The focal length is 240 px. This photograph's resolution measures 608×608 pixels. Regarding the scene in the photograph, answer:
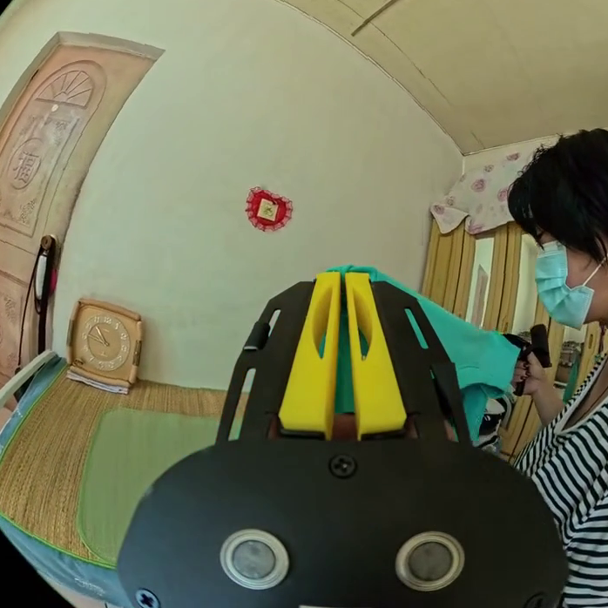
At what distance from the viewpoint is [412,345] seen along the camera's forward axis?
79 millimetres

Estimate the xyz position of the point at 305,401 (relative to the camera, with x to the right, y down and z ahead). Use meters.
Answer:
(0.000, 0.029, 0.070)

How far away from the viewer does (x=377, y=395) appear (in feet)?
0.224

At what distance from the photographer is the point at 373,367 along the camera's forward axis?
0.075 m

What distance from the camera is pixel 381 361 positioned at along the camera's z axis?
76 millimetres

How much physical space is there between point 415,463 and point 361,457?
1.3 cm

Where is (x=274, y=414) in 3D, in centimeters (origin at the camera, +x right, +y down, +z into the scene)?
(-0.9, 3.2, 6.8)

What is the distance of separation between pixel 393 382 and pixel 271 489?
0.046m

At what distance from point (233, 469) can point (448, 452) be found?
5.2 centimetres

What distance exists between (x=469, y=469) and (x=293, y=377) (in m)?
0.056

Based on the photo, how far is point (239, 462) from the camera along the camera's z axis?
0.053 m

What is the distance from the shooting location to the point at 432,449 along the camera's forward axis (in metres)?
0.049

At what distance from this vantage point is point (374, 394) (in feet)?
0.225

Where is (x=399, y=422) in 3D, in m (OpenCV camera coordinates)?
(0.026, 0.034, 0.061)

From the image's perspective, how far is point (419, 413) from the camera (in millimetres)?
62

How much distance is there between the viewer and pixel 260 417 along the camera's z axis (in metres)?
0.067

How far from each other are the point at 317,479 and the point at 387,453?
1.7 cm

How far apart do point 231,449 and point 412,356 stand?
62 mm
